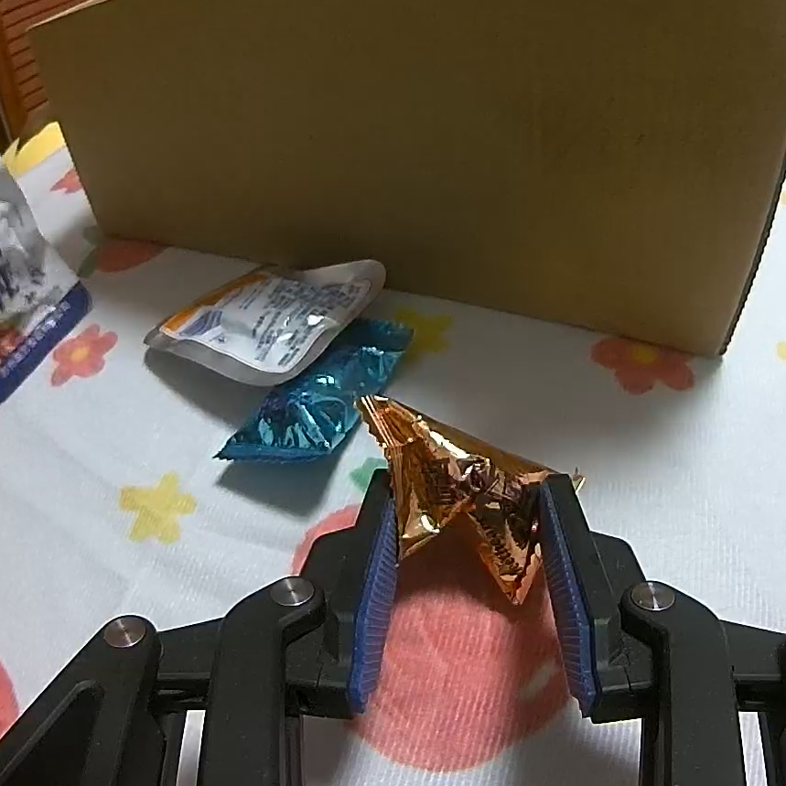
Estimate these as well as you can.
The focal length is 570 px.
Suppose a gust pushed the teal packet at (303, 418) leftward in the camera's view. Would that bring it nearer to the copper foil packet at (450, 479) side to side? no
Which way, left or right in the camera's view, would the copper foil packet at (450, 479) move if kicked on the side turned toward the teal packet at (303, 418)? right
